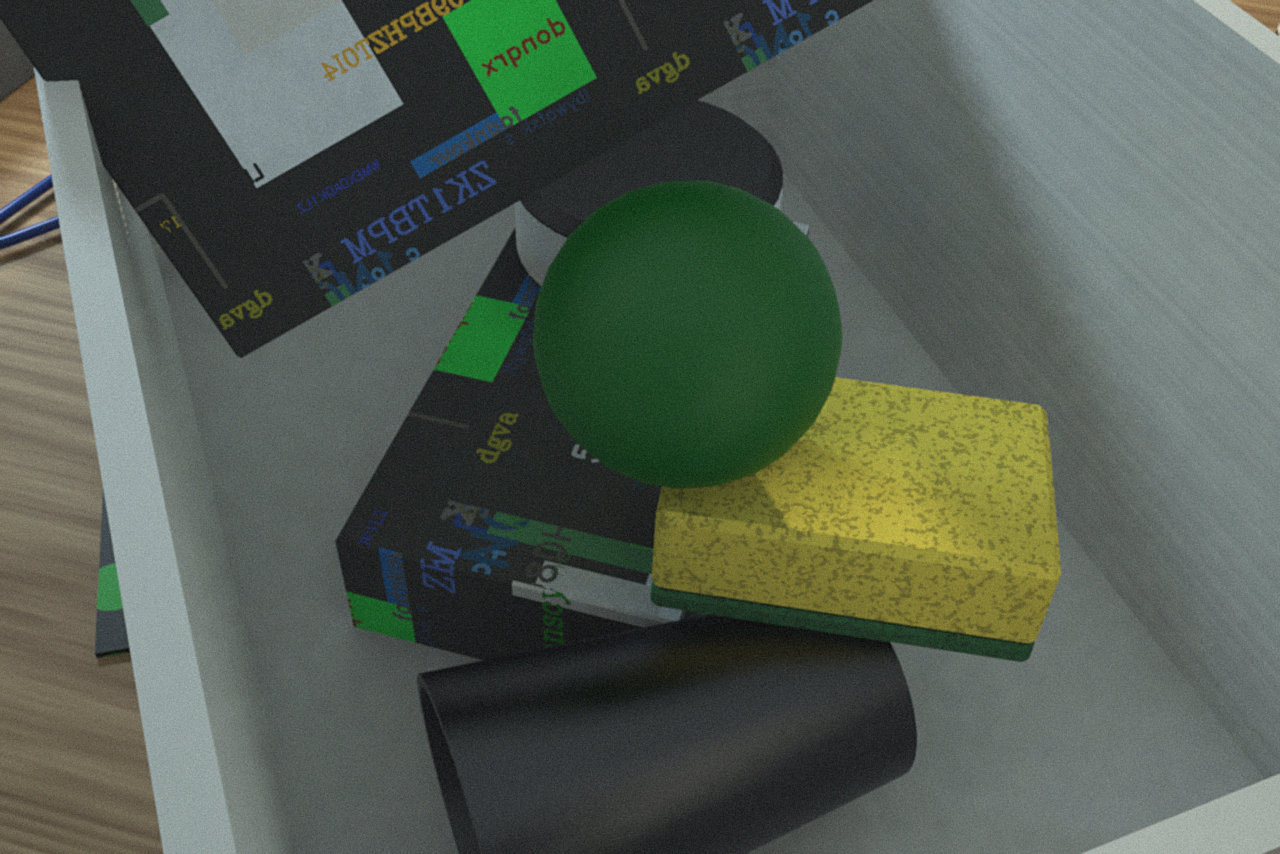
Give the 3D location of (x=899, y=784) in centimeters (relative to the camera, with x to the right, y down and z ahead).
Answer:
(6.9, 9.5, 35.5)

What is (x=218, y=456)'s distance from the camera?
43.0 centimetres

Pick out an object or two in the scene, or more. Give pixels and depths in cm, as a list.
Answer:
- ball (687, 334): 25.9 cm
- sponge (880, 526): 29.9 cm

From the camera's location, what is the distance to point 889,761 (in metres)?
0.315

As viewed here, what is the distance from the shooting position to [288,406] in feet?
1.464

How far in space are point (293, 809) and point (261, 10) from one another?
197 mm

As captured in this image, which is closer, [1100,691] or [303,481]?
[1100,691]

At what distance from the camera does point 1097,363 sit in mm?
382

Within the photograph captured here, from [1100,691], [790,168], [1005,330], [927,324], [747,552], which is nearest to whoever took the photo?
[747,552]

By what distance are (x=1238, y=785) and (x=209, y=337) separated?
1.158 ft

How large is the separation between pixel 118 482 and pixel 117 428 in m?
0.012

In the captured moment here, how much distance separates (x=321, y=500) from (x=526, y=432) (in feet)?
0.254

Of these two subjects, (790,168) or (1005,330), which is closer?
(1005,330)

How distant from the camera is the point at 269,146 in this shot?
286 mm

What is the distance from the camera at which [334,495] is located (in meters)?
0.420

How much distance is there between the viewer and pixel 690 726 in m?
0.294

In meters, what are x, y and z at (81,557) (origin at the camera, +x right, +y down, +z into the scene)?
(-0.169, 0.040, 0.407)

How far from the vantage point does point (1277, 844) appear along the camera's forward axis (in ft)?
0.541
